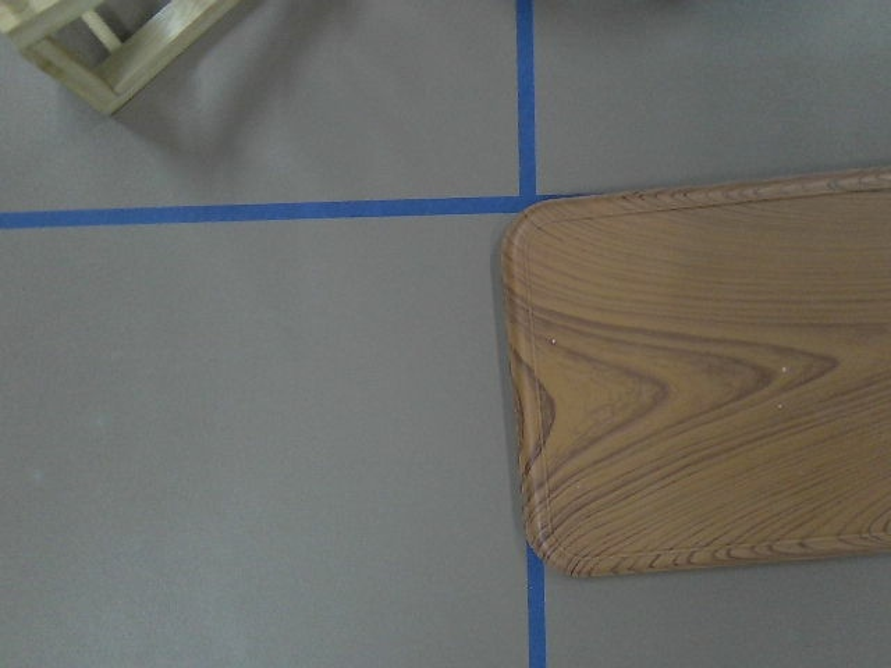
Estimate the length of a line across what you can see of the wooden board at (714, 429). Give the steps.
True span: about 21.5 cm
Edges: (694, 187), (725, 563)
Span in the image = sqrt((725 - 694)^2 + (563 - 187)^2) = 377 px
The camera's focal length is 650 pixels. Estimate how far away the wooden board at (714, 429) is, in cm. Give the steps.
Depth = focal length * true span / span in the image = 650 * 21.5 / 377 = 37.1 cm
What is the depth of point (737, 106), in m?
0.381
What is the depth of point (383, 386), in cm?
39.0
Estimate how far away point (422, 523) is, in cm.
38.7
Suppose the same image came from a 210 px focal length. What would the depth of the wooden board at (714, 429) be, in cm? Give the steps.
Depth = focal length * true span / span in the image = 210 * 21.5 / 377 = 12.0 cm
